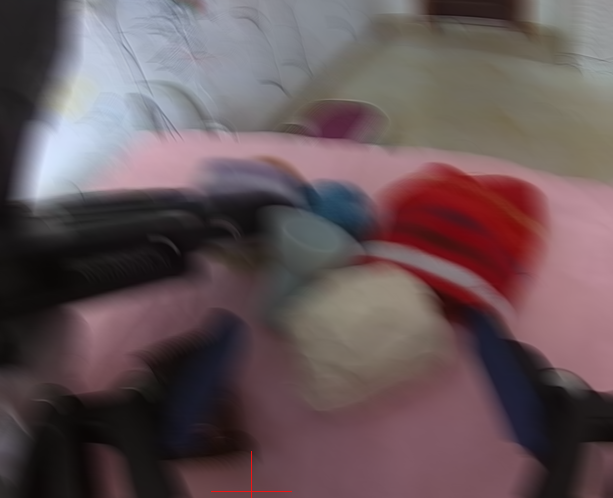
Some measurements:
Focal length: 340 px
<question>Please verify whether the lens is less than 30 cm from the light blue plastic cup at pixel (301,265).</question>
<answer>yes</answer>
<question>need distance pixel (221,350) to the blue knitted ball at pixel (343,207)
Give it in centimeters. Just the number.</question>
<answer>8.5</answer>
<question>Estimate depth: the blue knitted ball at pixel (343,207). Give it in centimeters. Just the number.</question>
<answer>14.9</answer>
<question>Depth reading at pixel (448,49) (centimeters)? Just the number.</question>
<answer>184.0</answer>
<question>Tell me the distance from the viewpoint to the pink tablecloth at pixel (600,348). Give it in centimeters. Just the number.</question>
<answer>9.1</answer>
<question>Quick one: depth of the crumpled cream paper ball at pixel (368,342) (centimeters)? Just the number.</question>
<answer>9.9</answer>
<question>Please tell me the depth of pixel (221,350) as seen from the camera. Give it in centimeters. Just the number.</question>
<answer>9.3</answer>
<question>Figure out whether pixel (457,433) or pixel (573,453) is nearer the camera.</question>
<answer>pixel (573,453)</answer>
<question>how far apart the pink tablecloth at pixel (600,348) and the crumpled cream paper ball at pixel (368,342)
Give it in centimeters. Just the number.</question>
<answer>9.5</answer>
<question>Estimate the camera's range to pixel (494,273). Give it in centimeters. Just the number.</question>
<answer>11.6</answer>
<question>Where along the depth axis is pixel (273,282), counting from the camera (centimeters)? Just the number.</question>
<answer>14.0</answer>
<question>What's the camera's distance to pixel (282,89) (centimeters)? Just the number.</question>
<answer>156.6</answer>
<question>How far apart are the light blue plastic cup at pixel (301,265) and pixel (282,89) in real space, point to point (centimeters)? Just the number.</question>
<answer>165.2</answer>
